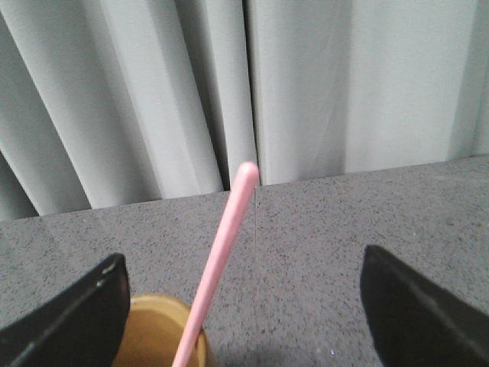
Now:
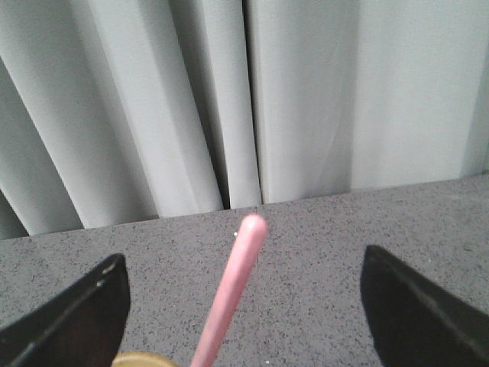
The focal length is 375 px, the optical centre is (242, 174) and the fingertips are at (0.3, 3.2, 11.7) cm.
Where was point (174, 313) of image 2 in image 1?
[178, 281]
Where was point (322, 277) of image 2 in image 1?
[315, 249]
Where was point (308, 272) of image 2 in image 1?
[302, 245]
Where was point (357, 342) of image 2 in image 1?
[345, 305]
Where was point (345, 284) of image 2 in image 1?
[336, 255]
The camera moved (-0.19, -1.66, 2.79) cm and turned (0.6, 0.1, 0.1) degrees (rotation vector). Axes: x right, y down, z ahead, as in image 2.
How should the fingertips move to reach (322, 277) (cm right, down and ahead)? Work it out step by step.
In image 1: (315, 249)
Lens distortion: small
With the camera's turn undone = (315, 249) rotated by (-0.6, -0.1, -0.1) degrees = (315, 253)
Parallax in y = 253 - 277 = -24 px
Pixels from centre = 253 - 174 = 79 px
Depth = (focal length · move down - pixels from centre · move ahead) / parallax = (375 · (-1.66) - 79 · 2.79) / (-24) = (-622.5 - 220.41) / (-24) = -842.91 / (-24) = 35.1 cm
Right of the camera = (x - centre x) · depth / focal length = (322 - 242) · 35.1 / 375 = 7.5 cm
Down from the camera = (y - centre y) · depth / focal length = (277 - 174) · 35.1 / 375 = 9.6 cm
From the fingertips = (right, down, depth) - fingertips = (7.5, 9.6, 35.1) - (0.3, 3.2, 11.7) = (7.2, 6.4, 23.4) cm
Between the fingers? no
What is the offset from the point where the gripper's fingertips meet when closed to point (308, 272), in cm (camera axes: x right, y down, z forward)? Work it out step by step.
In image 1: (302, 245)
Lens distortion: small
With the camera's turn undone = (302, 245) rotated by (-0.6, -0.1, -0.1) degrees = (302, 249)
Parallax in y = 249 - 272 = -23 px
Pixels from centre = 249 - 174 = 75 px
Depth = (focal length · move down - pixels from centre · move ahead) / parallax = (375 · (-1.66) - 75 · 2.79) / (-23) = (-622.5 - 209.25) / (-23) = -831.75 / (-23) = 36.2 cm
Right of the camera = (x - centre x) · depth / focal length = (308 - 242) · 36.2 / 375 = 6.4 cm
Down from the camera = (y - centre y) · depth / focal length = (272 - 174) · 36.2 / 375 = 9.5 cm
From the fingertips = (right, down, depth) - fingertips = (6.4, 9.5, 36.2) - (0.3, 3.2, 11.7) = (6.1, 6.3, 24.5) cm
Between the fingers? no
